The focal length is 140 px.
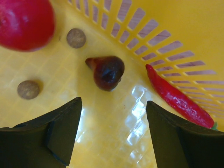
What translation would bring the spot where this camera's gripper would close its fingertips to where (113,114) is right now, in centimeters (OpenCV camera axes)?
(0.0, 3.0, 7.8)

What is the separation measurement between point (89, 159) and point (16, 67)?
0.185 metres

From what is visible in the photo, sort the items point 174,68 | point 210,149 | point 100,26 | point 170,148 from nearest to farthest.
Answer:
point 210,149 < point 170,148 < point 174,68 < point 100,26

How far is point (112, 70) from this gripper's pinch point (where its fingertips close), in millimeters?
45

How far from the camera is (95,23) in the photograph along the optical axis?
19.7 cm

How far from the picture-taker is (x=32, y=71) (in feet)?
0.676

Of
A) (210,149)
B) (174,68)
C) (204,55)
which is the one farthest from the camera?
(174,68)

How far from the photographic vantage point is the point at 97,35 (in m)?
0.213

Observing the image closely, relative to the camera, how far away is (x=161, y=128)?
0.329ft

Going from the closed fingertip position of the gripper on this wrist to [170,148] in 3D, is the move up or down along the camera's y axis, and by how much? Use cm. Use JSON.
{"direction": "down", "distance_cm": 2.0}

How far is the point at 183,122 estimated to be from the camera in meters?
0.086

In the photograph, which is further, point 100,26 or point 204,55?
point 100,26

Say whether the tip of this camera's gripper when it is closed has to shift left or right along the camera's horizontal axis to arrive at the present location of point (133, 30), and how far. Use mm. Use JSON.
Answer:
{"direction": "right", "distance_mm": 23}

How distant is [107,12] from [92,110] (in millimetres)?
144

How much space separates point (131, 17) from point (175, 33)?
4.6cm

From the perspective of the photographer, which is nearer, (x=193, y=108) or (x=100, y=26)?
(x=100, y=26)

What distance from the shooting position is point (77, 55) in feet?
0.697

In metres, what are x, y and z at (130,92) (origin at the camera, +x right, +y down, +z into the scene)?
(0.027, 0.013, 0.227)

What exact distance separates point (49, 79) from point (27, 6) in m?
0.103

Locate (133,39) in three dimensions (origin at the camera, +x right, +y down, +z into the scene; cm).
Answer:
(2.4, -5.7, 17.2)

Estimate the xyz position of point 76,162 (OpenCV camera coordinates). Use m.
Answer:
(-0.062, 0.129, 0.227)

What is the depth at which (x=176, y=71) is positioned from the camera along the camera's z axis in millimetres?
175

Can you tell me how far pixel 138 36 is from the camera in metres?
0.159

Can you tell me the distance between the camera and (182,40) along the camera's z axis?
0.390 feet

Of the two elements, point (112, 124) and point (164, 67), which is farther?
point (112, 124)

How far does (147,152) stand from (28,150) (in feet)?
0.734

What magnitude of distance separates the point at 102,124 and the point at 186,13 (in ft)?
0.622
